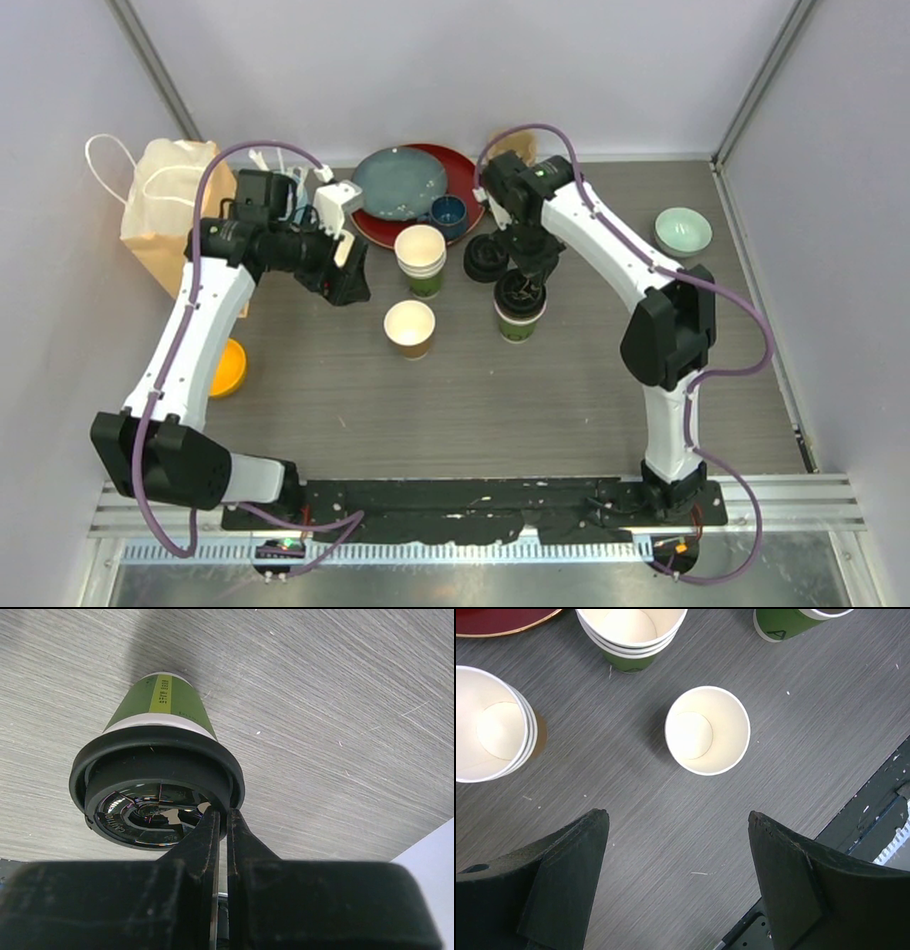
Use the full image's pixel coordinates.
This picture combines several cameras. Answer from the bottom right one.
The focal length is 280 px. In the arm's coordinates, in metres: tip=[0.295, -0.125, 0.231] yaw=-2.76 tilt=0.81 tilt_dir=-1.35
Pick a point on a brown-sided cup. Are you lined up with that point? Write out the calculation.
Brown-sided cup: pixel (708, 730)
Going straight down, the gripper lands at: (650, 782)
Gap right in the picture ≈ 0.076 m
Gap up in the picture ≈ 0.068 m
Picture right, in the arm's axes = (cos(yaw), sin(yaw)) = (cos(-2.76), sin(-2.76)) = (-0.928, -0.372)
Picture up, in the arm's axes = (-sin(yaw), cos(yaw)) = (0.372, -0.928)
Move = gap right × picture right + gap up × picture up = 0.076 × (-0.928, -0.372) + 0.068 × (0.372, -0.928) = (-0.045, -0.091) m
Target = tip + move = (0.295, -0.125) + (-0.045, -0.091) = (0.250, -0.216) m
Distance to move = √((-0.045)² + (-0.091)²) = 0.102 m
Lined up (within 0.02 m)? 0.102 ≥ 0.02, so no
